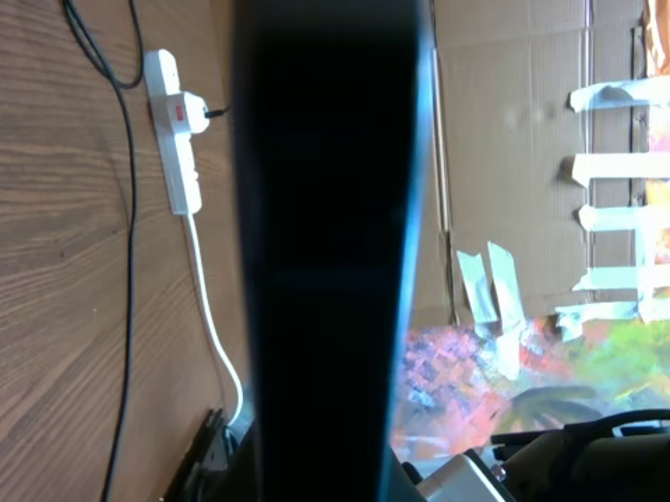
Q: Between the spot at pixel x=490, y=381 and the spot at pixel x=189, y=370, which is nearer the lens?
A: The spot at pixel x=189, y=370, by the look of it.
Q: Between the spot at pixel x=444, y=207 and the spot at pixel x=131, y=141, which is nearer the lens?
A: The spot at pixel x=131, y=141, by the look of it.
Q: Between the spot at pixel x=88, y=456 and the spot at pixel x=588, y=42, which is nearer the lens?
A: The spot at pixel x=88, y=456, by the look of it.
